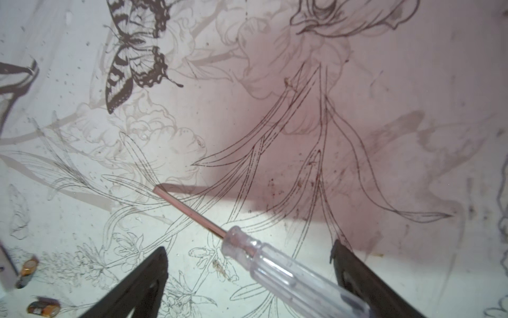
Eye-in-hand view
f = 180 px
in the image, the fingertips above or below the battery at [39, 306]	above
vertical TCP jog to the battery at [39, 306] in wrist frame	14.7 centimetres down
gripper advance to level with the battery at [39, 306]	4.9 centimetres
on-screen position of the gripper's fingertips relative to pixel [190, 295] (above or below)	above
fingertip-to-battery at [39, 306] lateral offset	23.6 centimetres left
